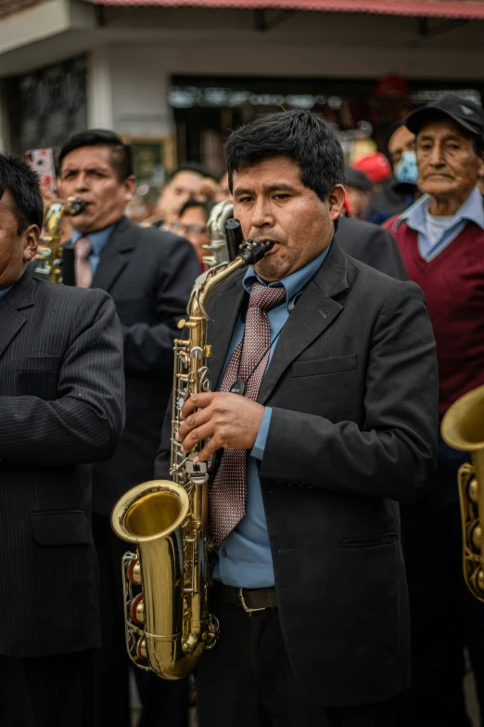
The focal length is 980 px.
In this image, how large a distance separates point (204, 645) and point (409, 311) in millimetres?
1141

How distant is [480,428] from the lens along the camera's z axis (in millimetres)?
2811

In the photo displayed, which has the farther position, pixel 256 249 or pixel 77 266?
pixel 77 266

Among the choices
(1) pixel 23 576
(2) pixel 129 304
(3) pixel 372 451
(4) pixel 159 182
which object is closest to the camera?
(3) pixel 372 451

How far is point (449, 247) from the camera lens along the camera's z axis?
165 inches

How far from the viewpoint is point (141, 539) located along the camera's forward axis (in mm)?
2787

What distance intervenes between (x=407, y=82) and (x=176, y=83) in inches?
127

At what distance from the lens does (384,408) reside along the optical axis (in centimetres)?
263

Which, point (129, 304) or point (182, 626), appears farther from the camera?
point (129, 304)

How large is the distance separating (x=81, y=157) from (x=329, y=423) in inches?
107

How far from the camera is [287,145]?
2756 mm

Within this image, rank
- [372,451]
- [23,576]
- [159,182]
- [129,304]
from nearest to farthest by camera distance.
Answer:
1. [372,451]
2. [23,576]
3. [129,304]
4. [159,182]

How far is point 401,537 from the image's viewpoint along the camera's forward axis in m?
4.21

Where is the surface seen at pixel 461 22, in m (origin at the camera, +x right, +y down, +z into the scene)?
(2.71, -4.21, 12.13)

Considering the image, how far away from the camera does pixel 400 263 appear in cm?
427

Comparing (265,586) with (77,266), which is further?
(77,266)

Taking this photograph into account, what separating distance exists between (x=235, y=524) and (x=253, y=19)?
10037 millimetres

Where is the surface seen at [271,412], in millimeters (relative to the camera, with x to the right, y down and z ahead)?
(78, 132, 2627)

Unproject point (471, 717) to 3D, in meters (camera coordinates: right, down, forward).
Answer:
(1.11, 1.71, 4.73)

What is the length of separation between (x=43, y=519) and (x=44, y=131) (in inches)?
452

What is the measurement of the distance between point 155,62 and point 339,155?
32.6 ft

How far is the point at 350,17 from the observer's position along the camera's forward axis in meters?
12.2

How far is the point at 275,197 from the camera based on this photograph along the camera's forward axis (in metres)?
2.81
